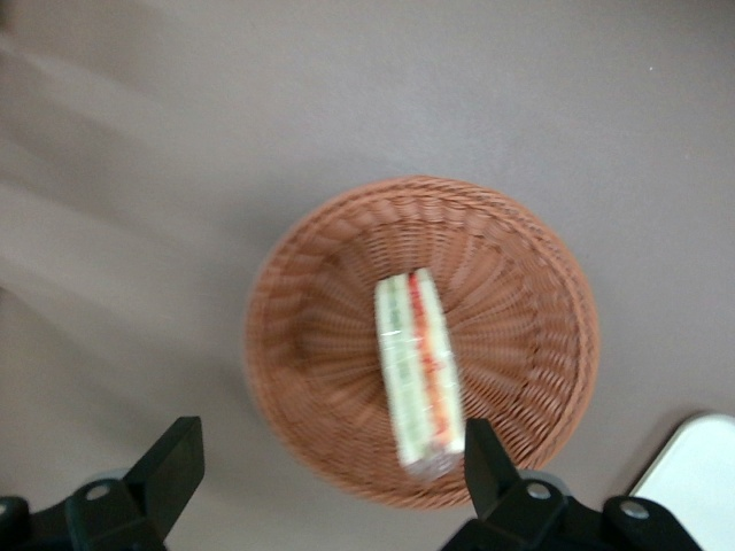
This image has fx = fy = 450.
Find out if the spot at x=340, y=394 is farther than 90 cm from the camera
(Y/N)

N

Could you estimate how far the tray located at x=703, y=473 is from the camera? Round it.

The tray located at x=703, y=473 sits about 17 in away.

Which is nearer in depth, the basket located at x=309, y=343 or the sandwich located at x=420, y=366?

The sandwich.

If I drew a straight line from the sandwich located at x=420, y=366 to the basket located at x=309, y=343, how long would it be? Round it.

About 5 in, straight-line.

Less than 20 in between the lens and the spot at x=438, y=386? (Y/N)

Y

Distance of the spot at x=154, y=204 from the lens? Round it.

Its depth is about 16 in.

